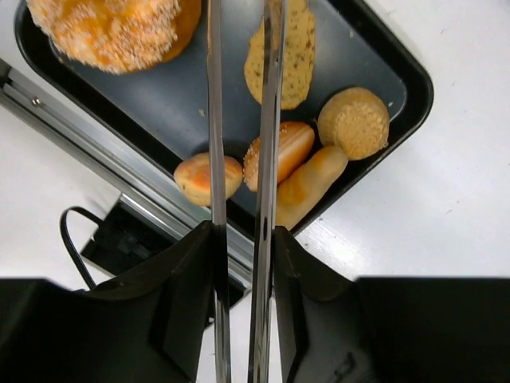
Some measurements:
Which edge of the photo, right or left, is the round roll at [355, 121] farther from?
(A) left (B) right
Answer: A
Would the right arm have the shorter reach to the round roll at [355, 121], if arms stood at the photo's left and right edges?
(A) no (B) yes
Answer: B
